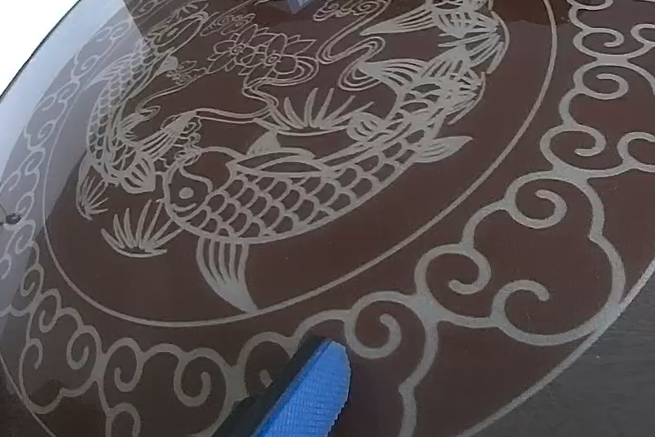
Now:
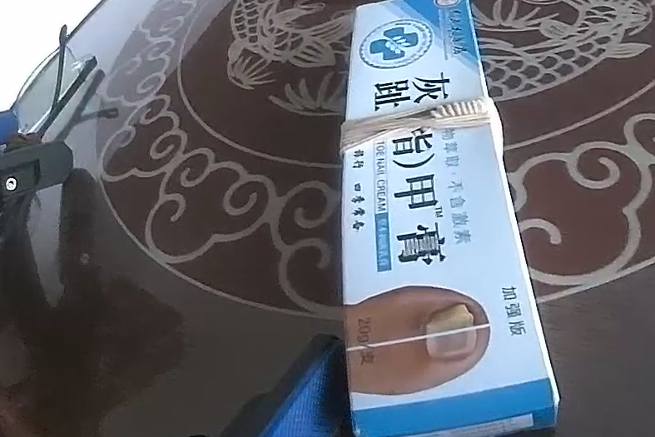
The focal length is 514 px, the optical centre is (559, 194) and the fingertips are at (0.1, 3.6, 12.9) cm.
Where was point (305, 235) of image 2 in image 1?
[121, 400]
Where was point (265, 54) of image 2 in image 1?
[105, 174]
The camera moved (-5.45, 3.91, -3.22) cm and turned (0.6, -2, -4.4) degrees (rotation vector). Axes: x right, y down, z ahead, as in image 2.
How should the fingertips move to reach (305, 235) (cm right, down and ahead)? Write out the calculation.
Same point in image 1: (121, 400)
Lens distortion: too large to triangulate
Depth ~ 13.5 cm
Right of the camera ~ -7.3 cm
Down from the camera ~ 1.2 cm
Offset = (right, down, depth) - fingertips = (-7.3, 1.2, 13.5) - (0.1, 3.6, 12.9) = (-7.4, -2.4, 0.6) cm
Between the fingers? no
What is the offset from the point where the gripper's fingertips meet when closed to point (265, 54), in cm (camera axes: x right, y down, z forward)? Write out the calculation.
Same point in image 1: (105, 174)
Lens distortion: too large to triangulate
Depth ~ 18.8 cm
Right of the camera ~ -12.5 cm
Down from the camera ~ -6.0 cm
Offset = (right, down, depth) - fingertips = (-12.5, -6.0, 18.8) - (0.1, 3.6, 12.9) = (-12.6, -9.6, 5.9) cm
Between the fingers? no
